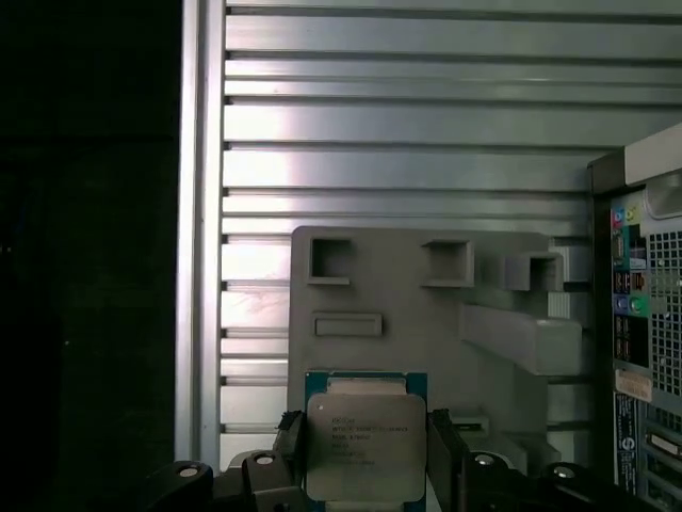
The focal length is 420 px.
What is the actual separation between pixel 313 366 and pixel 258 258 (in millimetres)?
101

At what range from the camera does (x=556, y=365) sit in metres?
0.214

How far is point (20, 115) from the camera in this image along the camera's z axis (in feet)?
3.863

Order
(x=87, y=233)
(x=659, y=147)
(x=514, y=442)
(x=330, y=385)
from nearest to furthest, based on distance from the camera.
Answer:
(x=330, y=385) < (x=659, y=147) < (x=514, y=442) < (x=87, y=233)

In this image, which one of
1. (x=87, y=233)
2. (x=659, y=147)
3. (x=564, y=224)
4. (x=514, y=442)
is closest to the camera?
(x=659, y=147)

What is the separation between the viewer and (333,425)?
15.0 centimetres

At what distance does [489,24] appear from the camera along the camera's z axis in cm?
36.9

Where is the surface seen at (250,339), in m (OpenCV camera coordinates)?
(-0.075, 0.066, 0.356)

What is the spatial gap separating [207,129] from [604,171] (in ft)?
1.079

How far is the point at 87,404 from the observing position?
115.7cm

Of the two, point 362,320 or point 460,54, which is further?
point 460,54

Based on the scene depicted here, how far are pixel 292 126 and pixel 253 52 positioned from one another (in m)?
0.075

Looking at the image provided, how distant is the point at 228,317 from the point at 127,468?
1.075 m

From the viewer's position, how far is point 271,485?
0.318 feet

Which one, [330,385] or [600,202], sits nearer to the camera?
[330,385]

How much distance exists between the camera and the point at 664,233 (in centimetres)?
29.3

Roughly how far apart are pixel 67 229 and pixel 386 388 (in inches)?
50.59

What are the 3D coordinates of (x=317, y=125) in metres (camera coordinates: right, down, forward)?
(-0.019, -0.117, 0.363)

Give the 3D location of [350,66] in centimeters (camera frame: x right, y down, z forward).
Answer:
(0.9, -17.0, 36.6)

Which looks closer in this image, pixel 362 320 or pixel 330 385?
pixel 330 385

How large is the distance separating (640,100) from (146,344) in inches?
46.66

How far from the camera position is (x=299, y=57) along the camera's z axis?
1.207 feet

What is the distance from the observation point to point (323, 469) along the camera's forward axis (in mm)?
150
